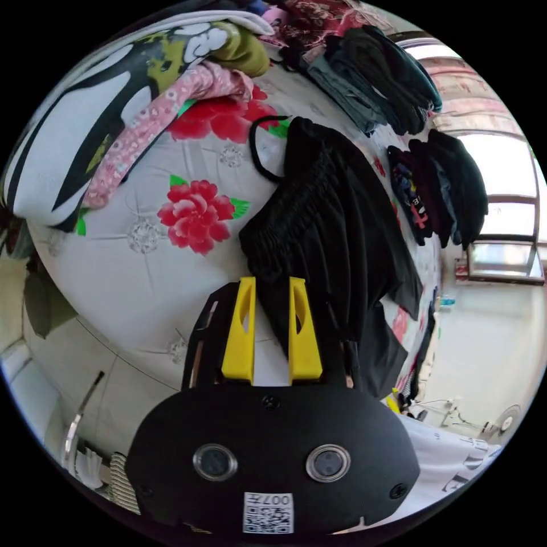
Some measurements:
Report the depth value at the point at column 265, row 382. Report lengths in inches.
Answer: ~7.9 in
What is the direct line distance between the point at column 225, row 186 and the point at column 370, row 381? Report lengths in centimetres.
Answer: ~56.8 cm
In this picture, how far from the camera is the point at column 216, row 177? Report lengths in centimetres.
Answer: ~16.5 cm
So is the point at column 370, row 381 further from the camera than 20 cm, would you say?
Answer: Yes
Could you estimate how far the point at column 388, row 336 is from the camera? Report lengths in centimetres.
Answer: ~37.1 cm
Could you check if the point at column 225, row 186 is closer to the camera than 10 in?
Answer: Yes
